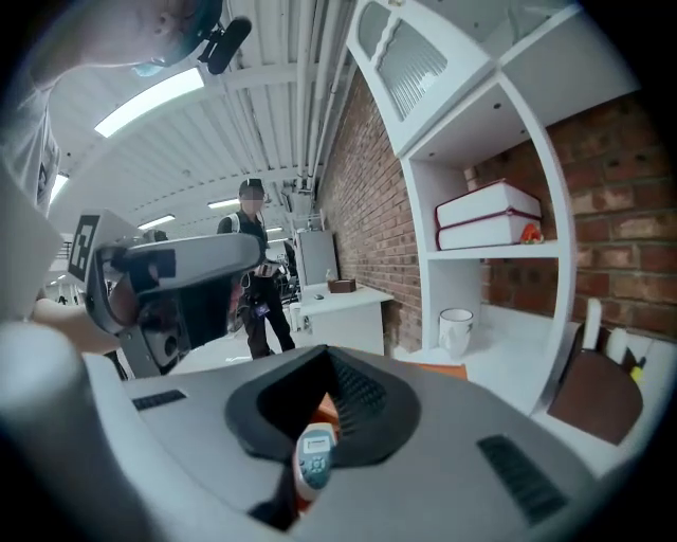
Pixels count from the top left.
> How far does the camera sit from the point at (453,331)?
It's roughly 11.1 inches from the lens.
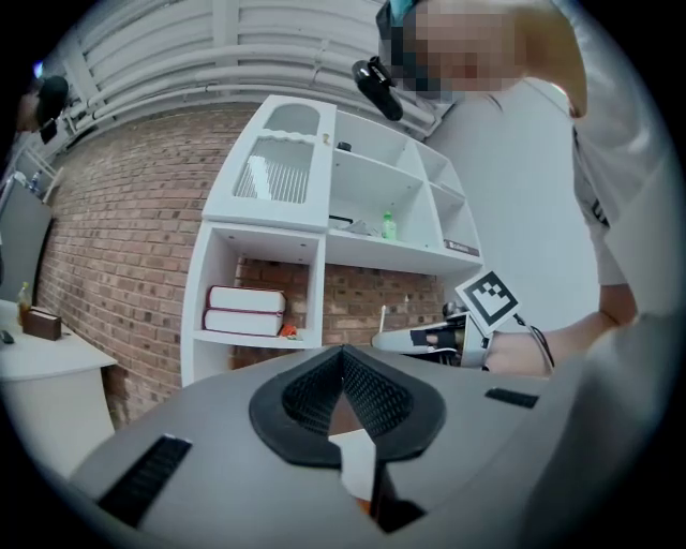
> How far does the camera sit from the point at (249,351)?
It's roughly 20.5 inches from the lens.
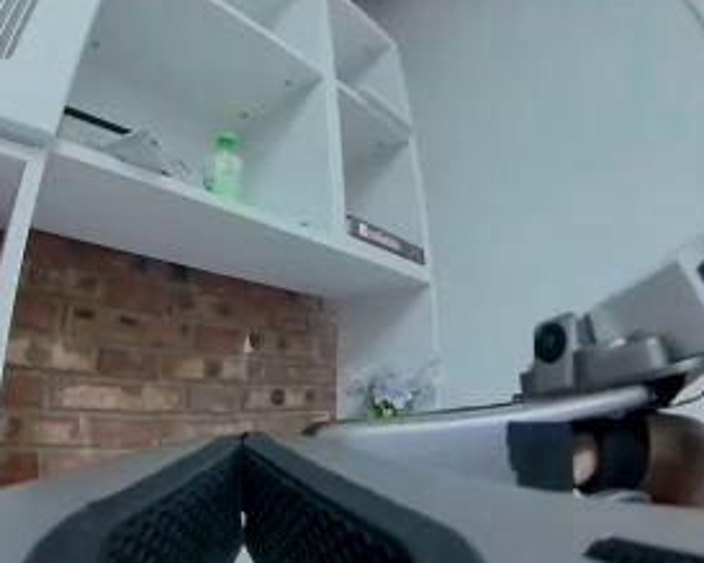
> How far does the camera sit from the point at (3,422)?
It's roughly 15.4 inches from the lens.
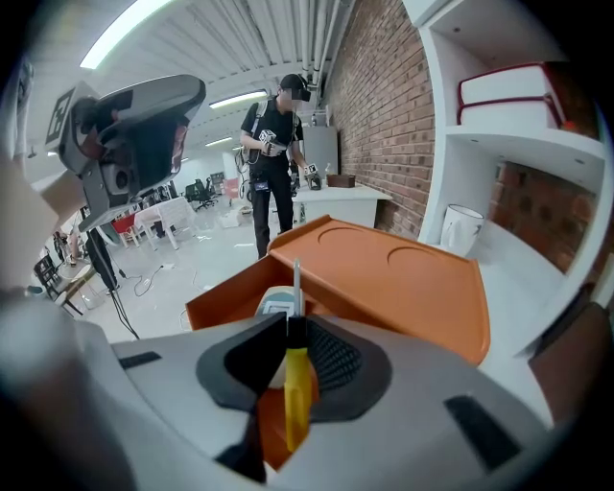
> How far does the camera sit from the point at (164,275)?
It's roughly 59.8 inches from the lens.
